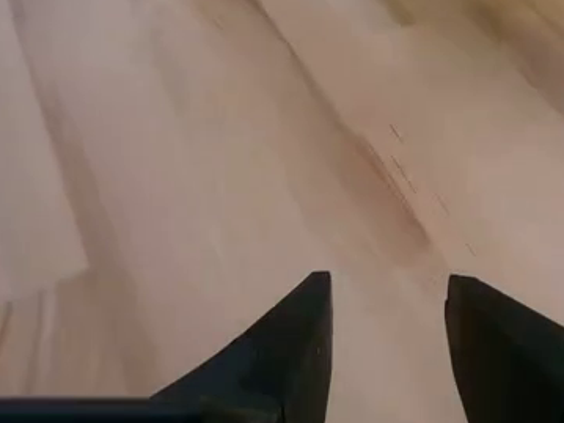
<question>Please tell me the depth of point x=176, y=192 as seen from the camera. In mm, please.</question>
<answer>around 253 mm</answer>
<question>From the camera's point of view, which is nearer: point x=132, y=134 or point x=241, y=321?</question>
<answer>point x=241, y=321</answer>
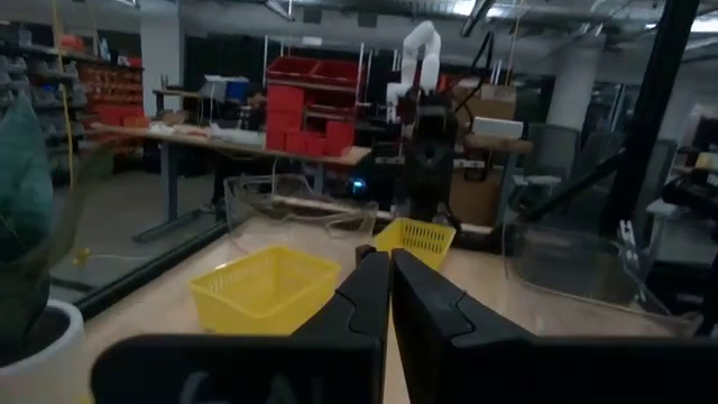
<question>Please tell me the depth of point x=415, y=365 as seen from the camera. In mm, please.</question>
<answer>around 79 mm</answer>
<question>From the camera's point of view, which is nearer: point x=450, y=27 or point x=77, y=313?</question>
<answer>point x=77, y=313</answer>
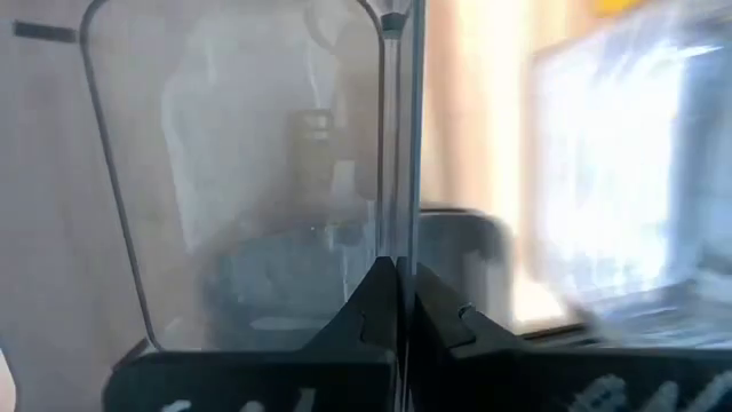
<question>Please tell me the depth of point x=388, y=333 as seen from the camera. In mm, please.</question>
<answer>around 64 mm</answer>
